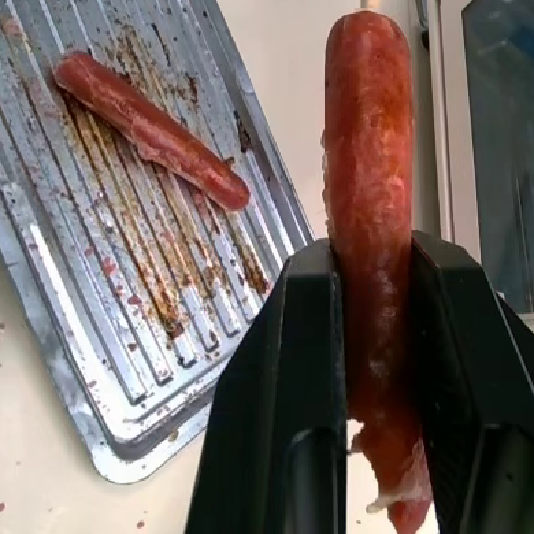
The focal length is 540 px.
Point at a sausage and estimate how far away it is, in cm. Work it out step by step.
Position in the image: (366, 151)
Endpoints: (361, 11), (385, 507)
Size in pixels = √((385 − 361)² + (507 − 11)²) = 497 px
Actual size ≈ 8.4 cm
Distance from the camera = focal length × actual size ÷ size in pixels = 540 × 8.4 ÷ 497 = 9.1 cm
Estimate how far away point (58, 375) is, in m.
0.184
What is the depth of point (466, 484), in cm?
6.2
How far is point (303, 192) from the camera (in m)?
0.293
